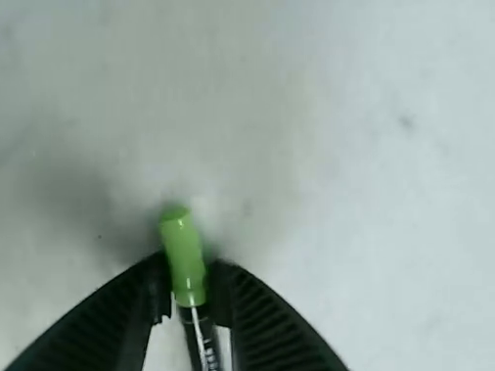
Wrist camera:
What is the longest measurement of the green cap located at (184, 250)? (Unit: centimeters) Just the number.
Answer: 3.0
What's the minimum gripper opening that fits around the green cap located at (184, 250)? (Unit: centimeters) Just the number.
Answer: 1.0
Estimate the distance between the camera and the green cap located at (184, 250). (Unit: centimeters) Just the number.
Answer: 13.4
